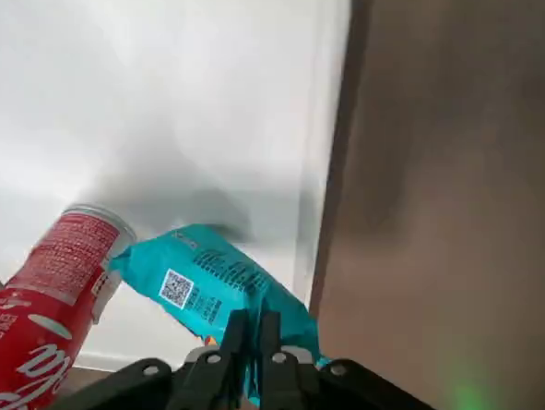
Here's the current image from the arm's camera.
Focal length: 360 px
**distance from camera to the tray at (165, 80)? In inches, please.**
6.5 in

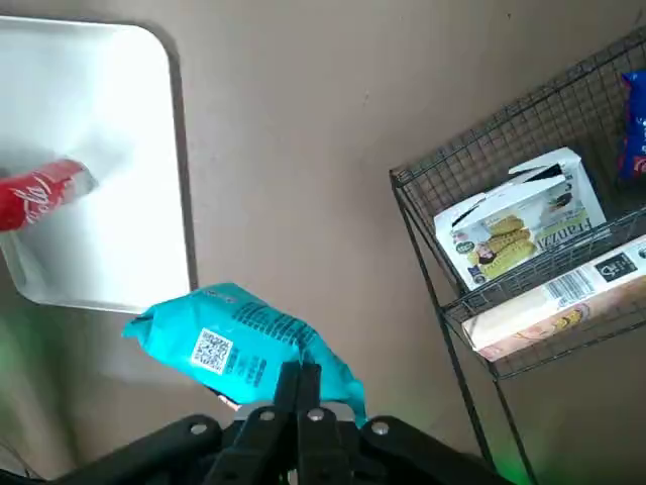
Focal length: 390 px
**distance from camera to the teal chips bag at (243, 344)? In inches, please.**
6.2 in

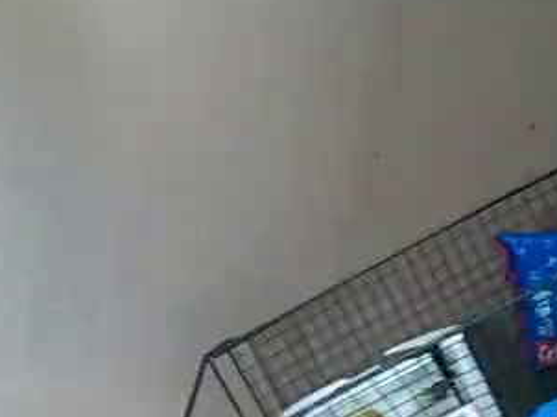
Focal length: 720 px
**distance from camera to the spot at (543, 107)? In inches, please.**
21.2 in

